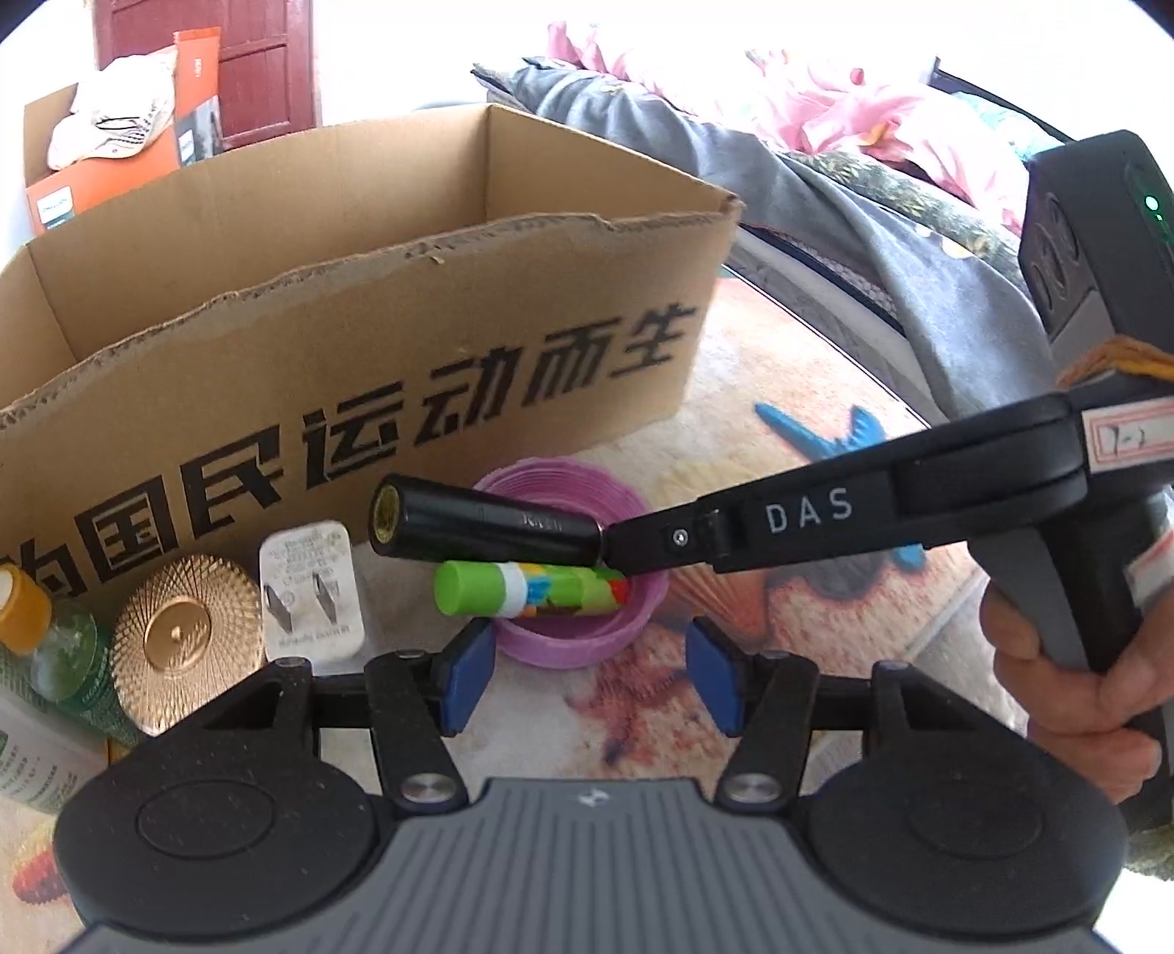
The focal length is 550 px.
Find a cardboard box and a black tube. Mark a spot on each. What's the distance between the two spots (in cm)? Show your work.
Cardboard box: pixel (352, 396), depth: about 14.5 cm
Black tube: pixel (483, 525), depth: about 15.4 cm
Difference across the image: about 5.3 cm
Depth difference = 15.4 - 14.5 = 0.9 cm
Total distance = sqrt(difference across the image^2 + depth difference^2) = sqrt(5.3^2 + 0.9^2) = 5.4 cm
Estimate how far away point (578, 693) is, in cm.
17.1
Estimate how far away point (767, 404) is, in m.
0.283
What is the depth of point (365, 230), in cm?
29.6
